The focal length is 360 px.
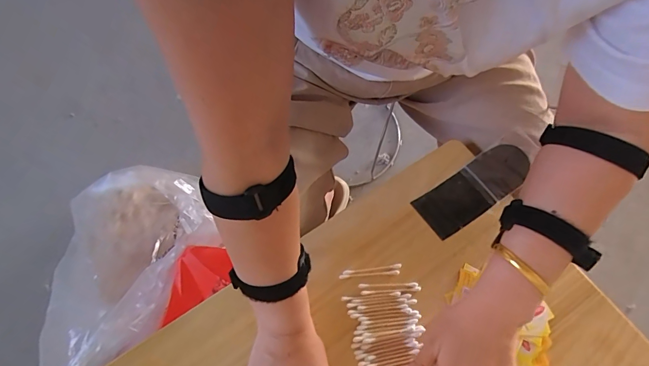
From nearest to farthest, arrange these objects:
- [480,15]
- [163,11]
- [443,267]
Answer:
[163,11]
[480,15]
[443,267]

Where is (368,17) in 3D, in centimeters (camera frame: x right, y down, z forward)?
(2.9, -11.1, 24.3)

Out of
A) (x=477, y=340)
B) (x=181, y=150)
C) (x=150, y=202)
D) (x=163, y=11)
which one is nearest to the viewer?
(x=163, y=11)

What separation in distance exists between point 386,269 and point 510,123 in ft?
0.86

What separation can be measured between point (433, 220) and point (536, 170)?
144 mm

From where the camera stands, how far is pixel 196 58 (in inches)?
8.13

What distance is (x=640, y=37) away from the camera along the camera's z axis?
24.6 cm

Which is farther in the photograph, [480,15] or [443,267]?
[443,267]

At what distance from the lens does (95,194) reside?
856 millimetres

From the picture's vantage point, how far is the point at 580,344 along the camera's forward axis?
0.42m

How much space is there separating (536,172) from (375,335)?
0.809 ft

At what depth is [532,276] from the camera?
0.35 meters

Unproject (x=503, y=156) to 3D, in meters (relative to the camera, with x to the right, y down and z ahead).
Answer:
(0.245, -0.036, 0.498)

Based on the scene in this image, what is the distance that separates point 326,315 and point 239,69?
1.012ft

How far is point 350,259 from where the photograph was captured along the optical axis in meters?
0.45

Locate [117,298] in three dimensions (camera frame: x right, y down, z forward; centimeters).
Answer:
(-44.0, 24.6, 77.4)

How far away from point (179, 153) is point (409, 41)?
35.26 inches

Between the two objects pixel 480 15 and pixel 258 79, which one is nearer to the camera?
pixel 258 79

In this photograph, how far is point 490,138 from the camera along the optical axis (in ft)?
1.68

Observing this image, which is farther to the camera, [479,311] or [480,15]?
[479,311]

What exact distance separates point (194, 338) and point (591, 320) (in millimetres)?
466

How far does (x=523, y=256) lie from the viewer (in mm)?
351

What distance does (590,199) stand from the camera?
0.33m
